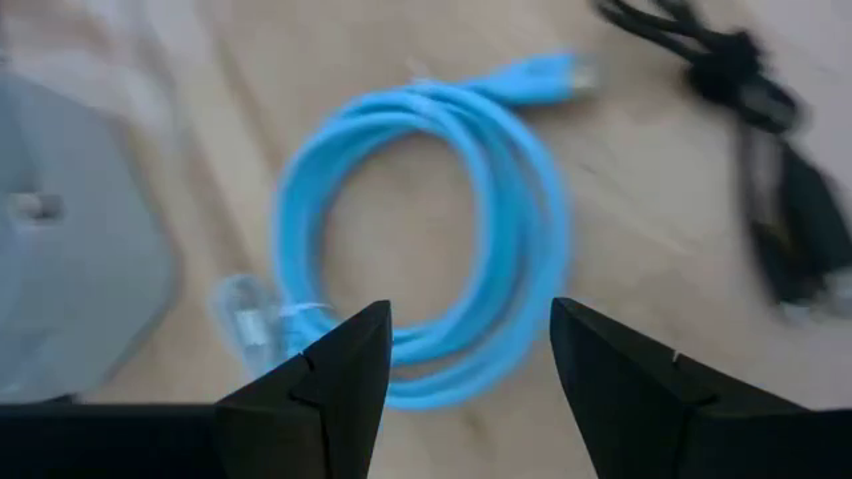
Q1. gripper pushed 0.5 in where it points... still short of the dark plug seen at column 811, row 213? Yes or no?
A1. yes

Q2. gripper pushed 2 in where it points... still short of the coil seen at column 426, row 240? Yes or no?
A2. yes

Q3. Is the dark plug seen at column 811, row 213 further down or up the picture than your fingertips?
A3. up

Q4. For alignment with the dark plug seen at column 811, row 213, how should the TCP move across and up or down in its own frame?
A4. 4.0 in to the right; 0.8 in up

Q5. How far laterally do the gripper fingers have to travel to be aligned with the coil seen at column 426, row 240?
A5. 0.4 in to the left

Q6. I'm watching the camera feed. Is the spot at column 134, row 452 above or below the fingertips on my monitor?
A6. below

